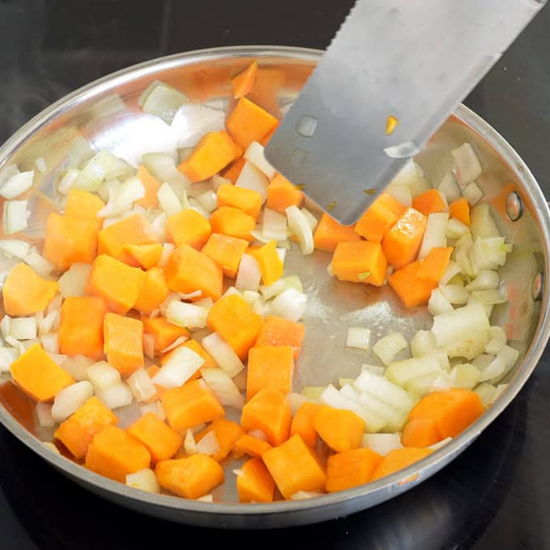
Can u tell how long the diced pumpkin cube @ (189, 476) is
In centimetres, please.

2.9 centimeters

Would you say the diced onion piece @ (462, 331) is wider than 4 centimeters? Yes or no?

No

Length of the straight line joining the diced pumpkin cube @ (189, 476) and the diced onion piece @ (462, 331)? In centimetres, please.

14.4 centimeters

